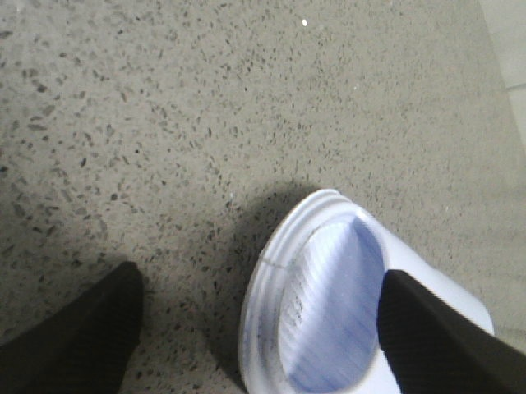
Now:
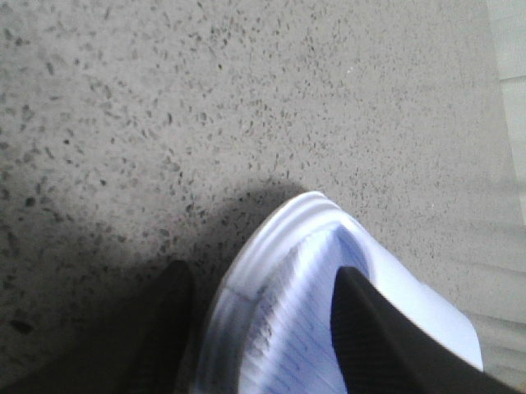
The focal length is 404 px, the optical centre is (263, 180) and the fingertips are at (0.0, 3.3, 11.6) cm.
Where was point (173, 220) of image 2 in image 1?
[216, 214]
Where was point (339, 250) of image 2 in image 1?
[357, 243]
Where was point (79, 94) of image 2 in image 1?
[144, 115]
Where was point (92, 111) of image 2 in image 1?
[154, 128]
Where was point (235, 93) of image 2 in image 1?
[259, 110]
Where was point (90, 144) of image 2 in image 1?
[153, 153]
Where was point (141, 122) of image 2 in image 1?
[189, 136]
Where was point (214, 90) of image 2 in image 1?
[243, 108]
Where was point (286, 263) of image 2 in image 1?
[310, 247]
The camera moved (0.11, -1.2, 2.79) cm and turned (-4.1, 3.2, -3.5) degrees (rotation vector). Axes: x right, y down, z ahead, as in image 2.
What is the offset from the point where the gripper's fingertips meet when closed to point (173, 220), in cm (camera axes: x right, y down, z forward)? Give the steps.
In image 1: (216, 214)
Lens distortion: small
With the camera's turn undone = (216, 214) rotated by (4.1, -3.2, 3.5) degrees = (192, 182)
Parallax in y = 182 - 220 = -38 px
Pixels from centre = 182 - 180 = 2 px
Depth = (focal length × move down - pixels from centre × move ahead) / parallax = (404 × (-1.2) - 2 × 2.79) / (-38) = (-484.8 - 5.58) / (-38) = -490.38 / (-38) = 12.9 cm
Right of the camera = (x - centre x) × depth / focal length = (173 - 263) × 12.9 / 404 = -2.9 cm
Down from the camera = (y - centre y) × depth / focal length = (220 - 180) × 12.9 / 404 = 1.3 cm
Offset = (right, down, depth) - fingertips = (-2.9, 1.3, 12.9) - (0.0, 3.3, 11.6) = (-2.9, -2.0, 1.3) cm
Between the fingers? no
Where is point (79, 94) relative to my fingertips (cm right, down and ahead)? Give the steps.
In image 1: (144, 115)
Lens distortion: small
With the camera's turn undone = (144, 115) rotated by (4.1, -3.2, 3.5) degrees = (122, 75)
Parallax in x = 122 - 79 = 43 px
Pixels from centre = 122 - 263 = -141 px
Depth = (focal length × move right - pixels from centre × move ahead) / parallax = (404 × 0.11 - (-141) × 2.79) / 43 = (44.44 - (-393.39)) / 43 = 437.83 / 43 = 10.2 cm
Right of the camera = (x - centre x) × depth / focal length = (79 - 263) × 10.2 / 404 = -4.6 cm
Down from the camera = (y - centre y) × depth / focal length = (94 - 180) × 10.2 / 404 = -2.2 cm
Offset = (right, down, depth) - fingertips = (-4.6, -2.2, 10.2) - (0.0, 3.3, 11.6) = (-4.6, -5.5, -1.4) cm
Between the fingers? no
